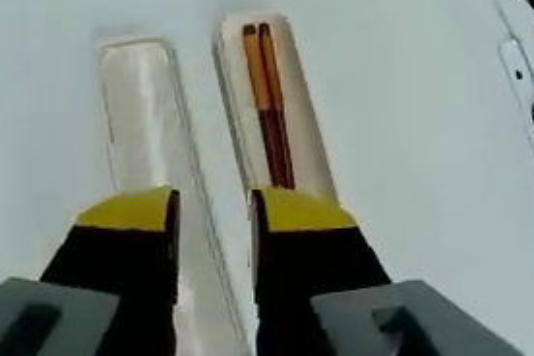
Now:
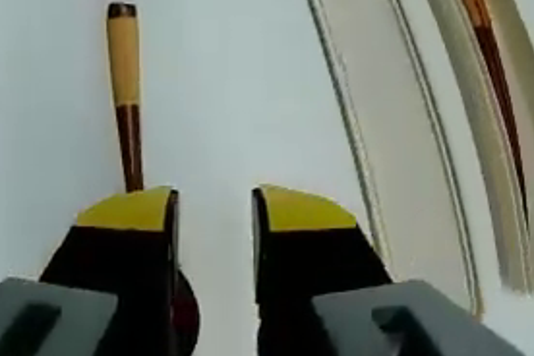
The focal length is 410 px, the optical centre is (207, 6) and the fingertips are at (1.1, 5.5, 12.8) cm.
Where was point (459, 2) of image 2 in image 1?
[249, 86]
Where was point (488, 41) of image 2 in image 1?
[275, 124]
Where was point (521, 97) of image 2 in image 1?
[309, 178]
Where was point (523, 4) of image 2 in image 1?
[341, 80]
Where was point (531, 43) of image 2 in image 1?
[318, 126]
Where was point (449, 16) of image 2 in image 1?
[239, 99]
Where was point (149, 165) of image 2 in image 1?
out of view
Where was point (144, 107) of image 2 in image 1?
out of view
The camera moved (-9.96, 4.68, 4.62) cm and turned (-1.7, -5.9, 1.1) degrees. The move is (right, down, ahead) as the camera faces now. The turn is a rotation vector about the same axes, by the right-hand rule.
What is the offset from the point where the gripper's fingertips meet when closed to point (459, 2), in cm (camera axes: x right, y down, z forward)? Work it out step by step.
Same point in image 1: (249, 86)
Lens distortion: too large to triangulate
Estimated depth ≈ 21.4 cm
Right of the camera ≈ 15.2 cm
Down from the camera ≈ -0.2 cm
Offset = (right, down, depth) - fingertips = (15.2, -0.2, 21.4) - (1.1, 5.5, 12.8) = (14.1, -5.7, 8.6) cm
Between the fingers? no
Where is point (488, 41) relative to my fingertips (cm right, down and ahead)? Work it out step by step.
Same point in image 1: (275, 124)
Lens distortion: too large to triangulate
Estimated depth ≈ 20.8 cm
Right of the camera ≈ 17.2 cm
Down from the camera ≈ 2.2 cm
Offset = (right, down, depth) - fingertips = (17.2, 2.2, 20.8) - (1.1, 5.5, 12.8) = (16.1, -3.3, 8.0) cm
Between the fingers? no
